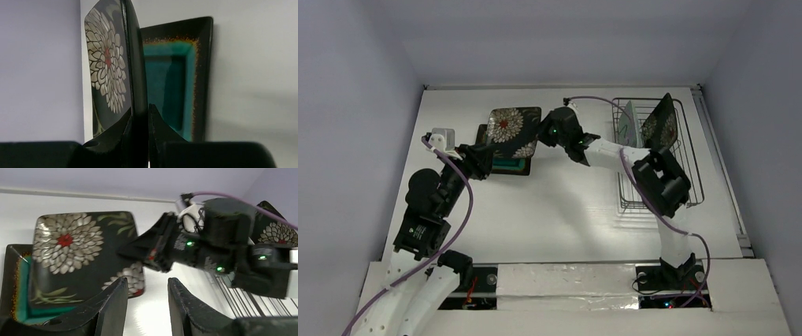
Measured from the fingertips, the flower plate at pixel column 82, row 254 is 266 millimetres away.
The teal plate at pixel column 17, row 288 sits 349 millimetres from the gripper's fingertips.
